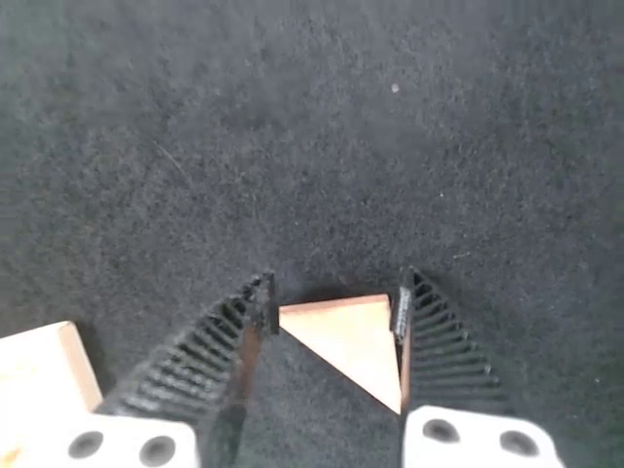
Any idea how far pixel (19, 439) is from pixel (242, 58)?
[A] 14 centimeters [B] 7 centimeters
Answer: [A]
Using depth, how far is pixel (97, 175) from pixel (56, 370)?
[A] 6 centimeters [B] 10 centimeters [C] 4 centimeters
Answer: [A]
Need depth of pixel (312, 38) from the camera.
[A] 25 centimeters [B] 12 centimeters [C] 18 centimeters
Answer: [B]
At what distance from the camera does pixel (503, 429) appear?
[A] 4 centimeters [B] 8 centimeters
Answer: [B]
